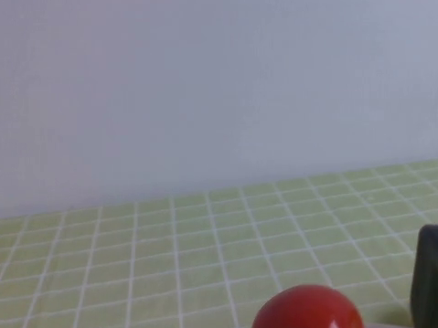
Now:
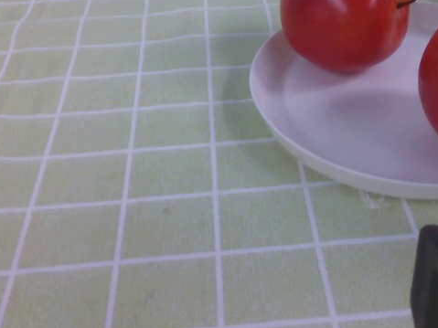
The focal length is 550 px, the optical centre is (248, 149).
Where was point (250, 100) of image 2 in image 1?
out of view
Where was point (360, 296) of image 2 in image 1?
out of view
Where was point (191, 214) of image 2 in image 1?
out of view
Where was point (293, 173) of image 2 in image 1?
out of view
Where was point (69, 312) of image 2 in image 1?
out of view
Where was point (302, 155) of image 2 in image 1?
out of view
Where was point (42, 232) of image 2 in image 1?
out of view
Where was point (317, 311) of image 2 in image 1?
out of view
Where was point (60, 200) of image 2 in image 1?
out of view
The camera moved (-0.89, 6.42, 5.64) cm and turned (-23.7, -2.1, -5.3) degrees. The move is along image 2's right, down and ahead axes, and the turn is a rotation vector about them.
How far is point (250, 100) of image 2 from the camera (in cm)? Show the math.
Same point in image 1: out of view, so can't triangulate
Depth ≈ 34.6 cm
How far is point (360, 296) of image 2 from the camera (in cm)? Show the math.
Same point in image 1: out of view, so can't triangulate
Depth ≈ 23.8 cm
